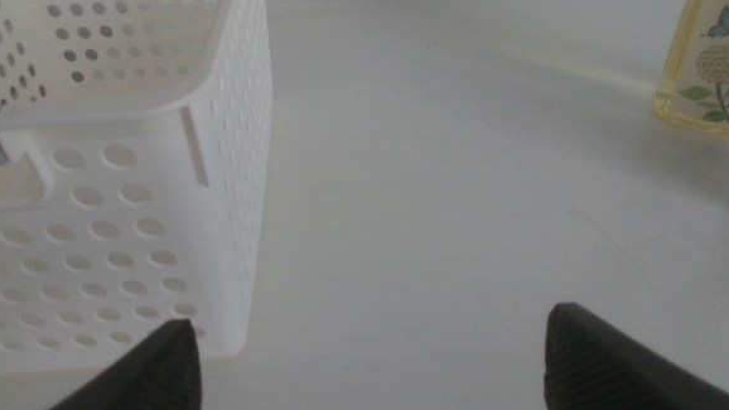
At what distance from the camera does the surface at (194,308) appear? 23.0 centimeters
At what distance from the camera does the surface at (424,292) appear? 27.8 centimeters
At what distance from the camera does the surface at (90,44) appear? 39.9 centimeters
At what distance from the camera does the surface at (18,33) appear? 38.1 centimeters
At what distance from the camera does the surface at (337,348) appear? 25.6 centimeters
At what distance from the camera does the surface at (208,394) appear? 24.2 centimeters
